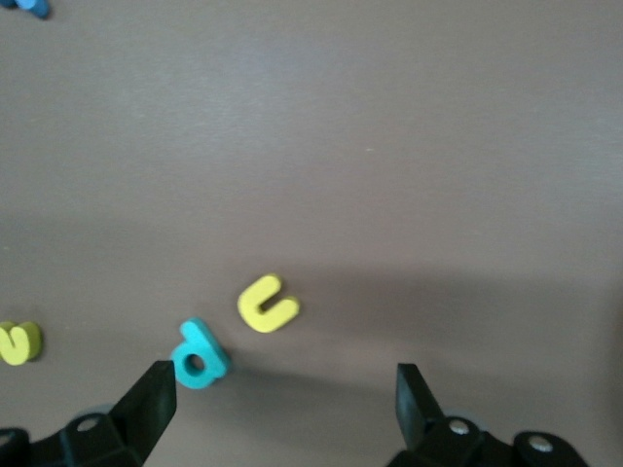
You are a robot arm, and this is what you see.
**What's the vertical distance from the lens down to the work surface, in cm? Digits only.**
18.1

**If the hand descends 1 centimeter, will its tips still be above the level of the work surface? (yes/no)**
Yes

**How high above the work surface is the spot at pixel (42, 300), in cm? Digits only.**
0.0

